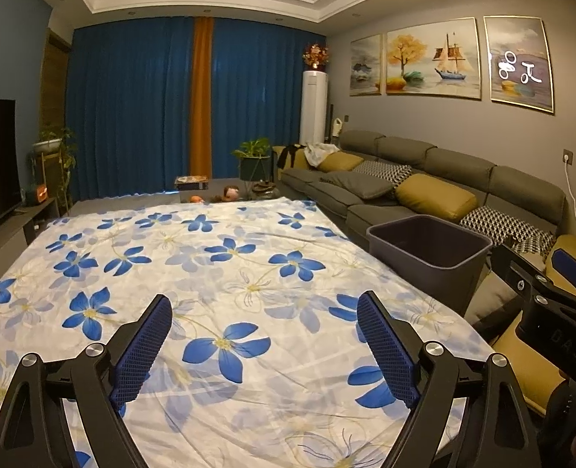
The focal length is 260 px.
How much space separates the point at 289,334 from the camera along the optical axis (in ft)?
1.025

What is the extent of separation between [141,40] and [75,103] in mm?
1166

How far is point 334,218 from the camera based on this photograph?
201.8 centimetres

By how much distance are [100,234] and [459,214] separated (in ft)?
6.128

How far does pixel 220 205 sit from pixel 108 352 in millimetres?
716

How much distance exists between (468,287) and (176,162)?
3.314m

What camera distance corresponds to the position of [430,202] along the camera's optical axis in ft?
5.420

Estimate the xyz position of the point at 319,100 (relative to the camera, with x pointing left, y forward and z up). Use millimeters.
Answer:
(-456, 3197, 1811)

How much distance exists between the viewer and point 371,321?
10.0cm

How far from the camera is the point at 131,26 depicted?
6.731 ft

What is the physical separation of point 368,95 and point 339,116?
68.3 cm

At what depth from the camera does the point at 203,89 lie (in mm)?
2808

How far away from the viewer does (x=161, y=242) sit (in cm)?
50.3

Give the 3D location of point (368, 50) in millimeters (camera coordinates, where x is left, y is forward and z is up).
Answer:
(-1050, 2497, 2228)

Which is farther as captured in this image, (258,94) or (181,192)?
(258,94)

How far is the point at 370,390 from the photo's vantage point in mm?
235

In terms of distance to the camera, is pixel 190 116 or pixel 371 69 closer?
pixel 371 69

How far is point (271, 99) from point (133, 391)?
3691 mm

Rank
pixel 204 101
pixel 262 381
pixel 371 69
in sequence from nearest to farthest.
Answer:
pixel 262 381, pixel 371 69, pixel 204 101

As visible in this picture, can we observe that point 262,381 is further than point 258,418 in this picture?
Yes

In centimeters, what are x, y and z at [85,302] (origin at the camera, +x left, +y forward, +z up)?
(30.2, 29.5, -10.7)

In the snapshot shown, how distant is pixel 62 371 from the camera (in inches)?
1.88

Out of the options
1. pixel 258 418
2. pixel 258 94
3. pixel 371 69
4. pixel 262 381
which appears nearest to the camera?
pixel 258 418
